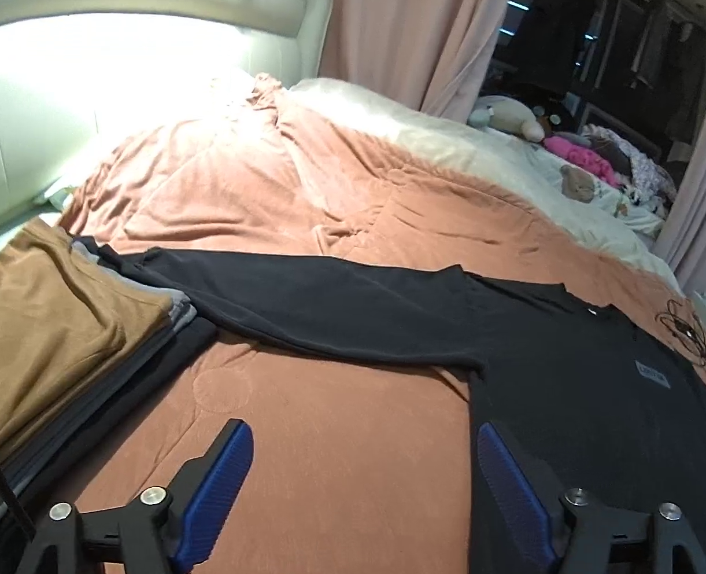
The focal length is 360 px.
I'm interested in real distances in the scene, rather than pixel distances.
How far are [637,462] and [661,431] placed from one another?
109 millimetres

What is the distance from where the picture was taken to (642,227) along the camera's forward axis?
1284mm

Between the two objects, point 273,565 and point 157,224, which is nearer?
point 273,565

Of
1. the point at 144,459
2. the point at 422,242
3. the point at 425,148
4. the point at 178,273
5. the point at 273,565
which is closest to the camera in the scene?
the point at 273,565

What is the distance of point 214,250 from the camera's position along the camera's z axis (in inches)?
18.04

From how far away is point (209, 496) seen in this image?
7.2cm

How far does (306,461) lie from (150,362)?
152 millimetres

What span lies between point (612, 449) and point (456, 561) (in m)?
0.24

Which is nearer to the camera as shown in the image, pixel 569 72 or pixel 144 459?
pixel 144 459

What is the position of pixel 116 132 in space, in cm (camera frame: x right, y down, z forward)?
(-43.3, -29.8, 50.4)

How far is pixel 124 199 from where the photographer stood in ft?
1.47

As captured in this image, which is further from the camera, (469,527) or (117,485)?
(469,527)

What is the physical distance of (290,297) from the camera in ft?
1.31

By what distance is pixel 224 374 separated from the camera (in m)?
0.30

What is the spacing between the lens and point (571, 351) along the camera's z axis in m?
0.44

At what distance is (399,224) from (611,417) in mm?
506

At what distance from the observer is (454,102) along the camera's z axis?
4.270ft

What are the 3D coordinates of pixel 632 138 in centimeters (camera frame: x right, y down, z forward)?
(185.1, -107.8, 168.7)

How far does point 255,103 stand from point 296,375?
67.9cm

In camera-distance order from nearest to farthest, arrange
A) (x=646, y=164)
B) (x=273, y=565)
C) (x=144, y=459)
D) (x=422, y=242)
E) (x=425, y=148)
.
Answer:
(x=273, y=565) → (x=144, y=459) → (x=422, y=242) → (x=425, y=148) → (x=646, y=164)

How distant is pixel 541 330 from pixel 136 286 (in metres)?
0.52

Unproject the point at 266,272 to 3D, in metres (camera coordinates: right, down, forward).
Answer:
(-0.109, -0.019, 0.438)

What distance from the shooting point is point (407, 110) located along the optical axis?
1.18 meters
